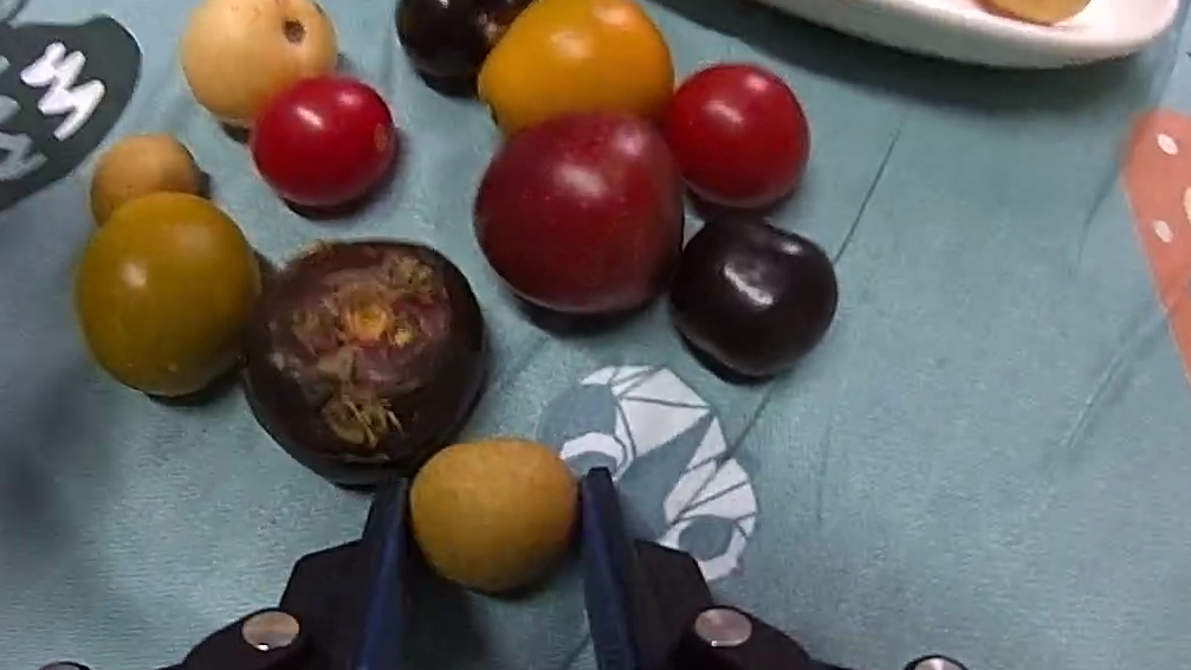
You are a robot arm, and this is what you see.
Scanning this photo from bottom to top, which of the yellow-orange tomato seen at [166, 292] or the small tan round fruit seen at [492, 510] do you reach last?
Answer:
The yellow-orange tomato
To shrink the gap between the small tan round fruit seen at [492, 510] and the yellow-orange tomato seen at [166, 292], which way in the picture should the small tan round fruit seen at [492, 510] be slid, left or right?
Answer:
Left
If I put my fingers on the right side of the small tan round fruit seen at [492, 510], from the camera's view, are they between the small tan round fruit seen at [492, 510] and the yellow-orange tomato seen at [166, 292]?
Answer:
No
